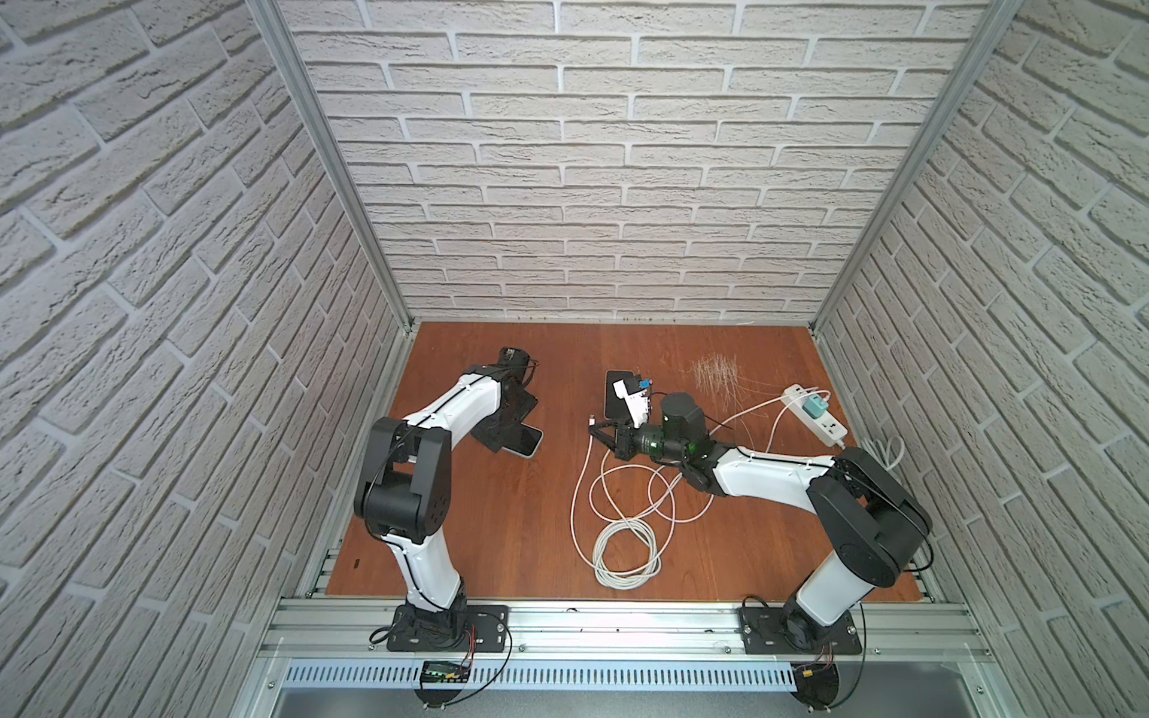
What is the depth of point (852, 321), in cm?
112.5
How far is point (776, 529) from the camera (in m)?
0.87
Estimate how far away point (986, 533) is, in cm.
73.7
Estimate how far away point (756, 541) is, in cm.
85.8
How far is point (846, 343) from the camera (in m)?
1.15
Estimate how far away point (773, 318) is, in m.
1.27
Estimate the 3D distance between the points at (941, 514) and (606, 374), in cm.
73.8
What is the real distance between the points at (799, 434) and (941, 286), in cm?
40.6
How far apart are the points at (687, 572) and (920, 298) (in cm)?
72.7
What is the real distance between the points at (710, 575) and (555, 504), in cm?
32.8
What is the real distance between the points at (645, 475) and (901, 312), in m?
0.66
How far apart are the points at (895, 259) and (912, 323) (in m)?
0.16
